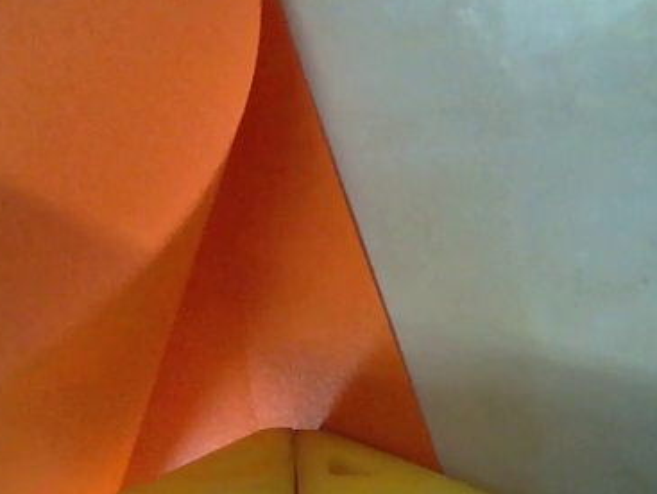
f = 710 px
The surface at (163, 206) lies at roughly 91 millimeters from the camera.
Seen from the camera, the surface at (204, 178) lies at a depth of 85 millimeters.
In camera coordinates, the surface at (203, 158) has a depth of 84 millimeters.
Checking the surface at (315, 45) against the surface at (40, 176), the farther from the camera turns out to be the surface at (40, 176).
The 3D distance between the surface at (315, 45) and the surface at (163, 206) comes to 32 millimeters.
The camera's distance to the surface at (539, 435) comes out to 73 millimeters.
